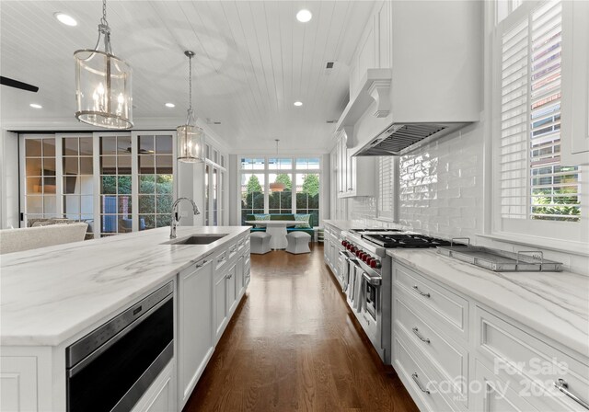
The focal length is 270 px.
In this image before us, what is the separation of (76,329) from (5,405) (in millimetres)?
243

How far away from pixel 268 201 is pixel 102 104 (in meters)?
7.22

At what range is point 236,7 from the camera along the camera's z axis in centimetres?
228

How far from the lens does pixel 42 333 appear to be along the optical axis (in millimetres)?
687

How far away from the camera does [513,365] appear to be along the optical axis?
0.89 metres

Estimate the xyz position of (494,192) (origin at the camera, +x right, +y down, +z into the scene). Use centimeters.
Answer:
(126, -8, 169)

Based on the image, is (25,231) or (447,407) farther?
(25,231)

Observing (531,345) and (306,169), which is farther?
(306,169)

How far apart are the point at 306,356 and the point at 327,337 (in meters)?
0.38

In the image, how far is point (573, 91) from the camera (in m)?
1.00

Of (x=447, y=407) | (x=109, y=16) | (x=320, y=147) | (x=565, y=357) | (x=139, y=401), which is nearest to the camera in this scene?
(x=565, y=357)

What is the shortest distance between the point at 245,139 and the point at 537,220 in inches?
262

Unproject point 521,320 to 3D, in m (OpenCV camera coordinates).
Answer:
(0.68, 0.34, 0.81)

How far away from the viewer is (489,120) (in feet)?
5.65

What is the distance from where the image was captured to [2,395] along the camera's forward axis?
0.70m

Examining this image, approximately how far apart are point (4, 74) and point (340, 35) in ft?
14.4

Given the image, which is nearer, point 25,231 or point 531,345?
point 531,345

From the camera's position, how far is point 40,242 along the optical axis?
109 inches

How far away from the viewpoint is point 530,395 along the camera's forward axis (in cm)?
82

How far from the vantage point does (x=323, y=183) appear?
342 inches

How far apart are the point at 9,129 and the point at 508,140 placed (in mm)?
8356

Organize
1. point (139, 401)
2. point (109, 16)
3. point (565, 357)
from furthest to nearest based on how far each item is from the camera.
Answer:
point (109, 16) → point (139, 401) → point (565, 357)

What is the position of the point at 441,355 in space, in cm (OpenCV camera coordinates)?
(72, 73, 131)
